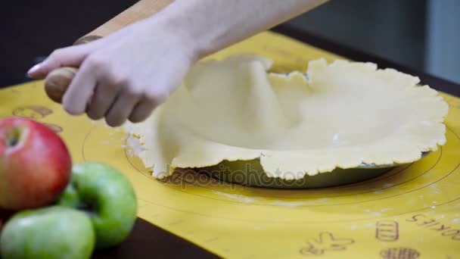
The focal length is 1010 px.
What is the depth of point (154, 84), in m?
0.828
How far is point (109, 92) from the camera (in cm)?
82.0
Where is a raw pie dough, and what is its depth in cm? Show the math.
Pixel: (290, 119)
Opposite edges: (125, 128), (447, 110)
Apparent span = √((447 - 125)² + (128 - 110)²) = 323 px
True span ≈ 32.1 cm
Distance = focal length · true span / apparent span = 1010 · 32.1 / 323 = 100.4 cm
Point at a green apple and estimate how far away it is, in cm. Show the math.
Pixel: (103, 201)
Opposite edges: (79, 163), (125, 237)
Apparent span = √((125 - 79)² + (237 - 163)²) = 87 px
True span ≈ 6.6 cm
Distance = focal length · true span / apparent span = 1010 · 6.6 / 87 = 76.6 cm
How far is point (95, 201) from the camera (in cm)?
75.6
